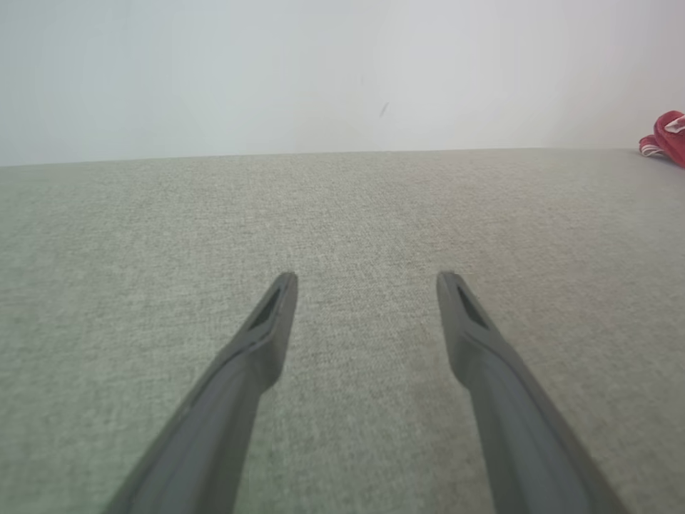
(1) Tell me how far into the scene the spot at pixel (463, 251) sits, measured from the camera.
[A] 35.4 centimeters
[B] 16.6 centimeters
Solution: [B] 16.6 centimeters
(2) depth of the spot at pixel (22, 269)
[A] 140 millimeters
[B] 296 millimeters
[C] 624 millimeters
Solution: [A] 140 millimeters
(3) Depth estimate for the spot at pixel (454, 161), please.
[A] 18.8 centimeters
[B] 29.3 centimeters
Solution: [B] 29.3 centimeters
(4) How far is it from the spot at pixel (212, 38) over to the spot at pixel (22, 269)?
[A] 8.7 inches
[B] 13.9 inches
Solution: [B] 13.9 inches
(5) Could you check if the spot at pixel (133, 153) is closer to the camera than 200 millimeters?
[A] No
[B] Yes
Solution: [A] No
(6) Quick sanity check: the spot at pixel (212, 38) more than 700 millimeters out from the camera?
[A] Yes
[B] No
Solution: [B] No
